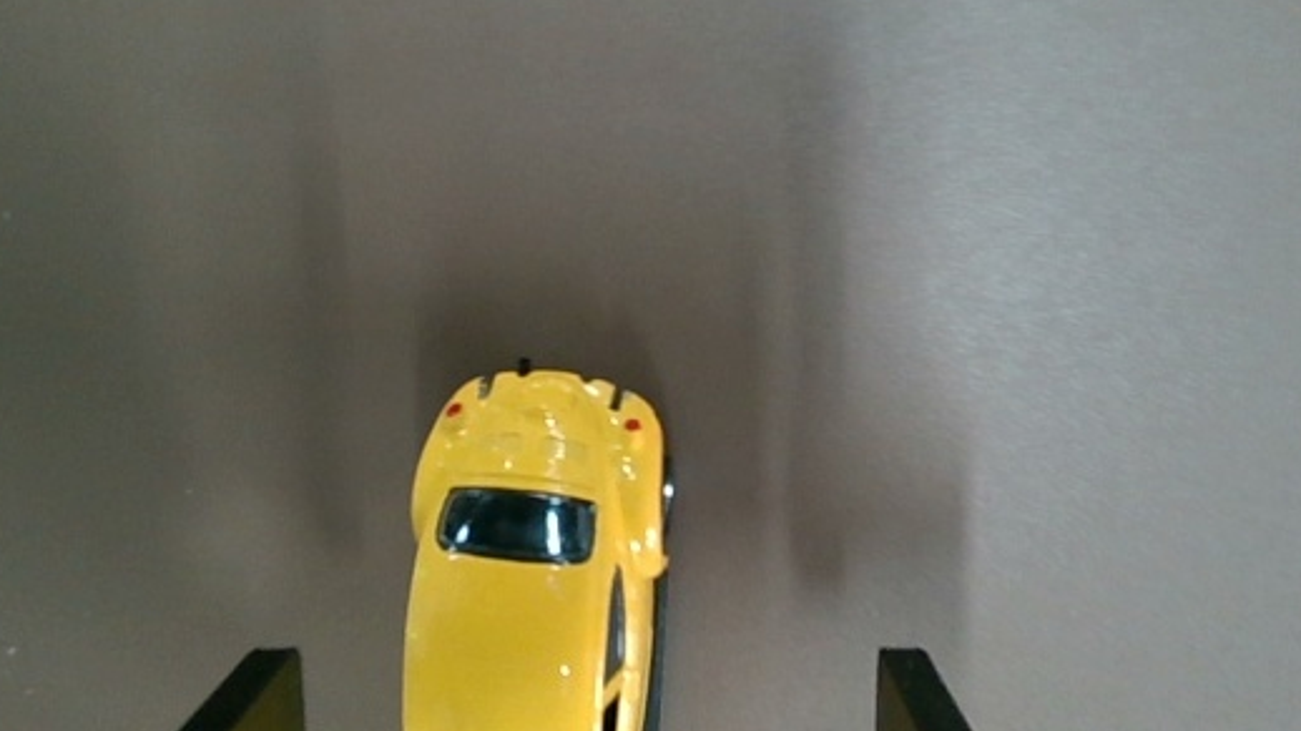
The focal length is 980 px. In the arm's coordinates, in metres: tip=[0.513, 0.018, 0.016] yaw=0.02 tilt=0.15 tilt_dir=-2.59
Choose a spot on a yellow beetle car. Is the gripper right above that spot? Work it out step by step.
Yellow beetle car: at (541, 496)
Spot straight below the gripper: (592, 667)
Gap right in the image ≈ -0.007 m
Gap up in the image ≈ 0.031 m
Image right, in the arm's axes = (cos(yaw), sin(yaw)) = (cos(0.02), sin(0.02)) = (1.000, 0.020)
Image up, in the arm's axes = (-sin(yaw), cos(yaw)) = (-0.020, 1.000)
Move = gap right × image right + gap up × image up = -0.007 × (1.000, 0.020) + 0.031 × (-0.020, 1.000) = (-0.008, 0.031) m
Target = tip + move = (0.513, 0.018) + (-0.008, 0.031) = (0.505, 0.049) m
Length of the move = √((-0.008)² + 0.031²) = 0.032 m
Lined up (within 0.02 m)? 0.032 ≥ 0.02, so no
